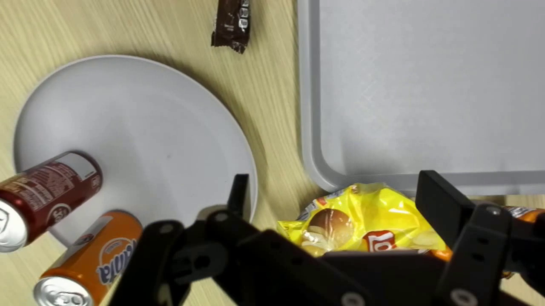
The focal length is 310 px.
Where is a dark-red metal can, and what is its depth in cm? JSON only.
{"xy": [46, 191], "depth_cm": 27.4}
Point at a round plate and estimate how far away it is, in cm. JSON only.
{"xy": [116, 107], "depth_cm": 32.3}
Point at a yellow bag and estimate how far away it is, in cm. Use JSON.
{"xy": [362, 219], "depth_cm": 30.7}
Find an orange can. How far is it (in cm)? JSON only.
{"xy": [76, 281], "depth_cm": 27.1}
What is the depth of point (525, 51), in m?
0.289
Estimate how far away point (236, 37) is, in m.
0.277
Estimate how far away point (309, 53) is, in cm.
28.4
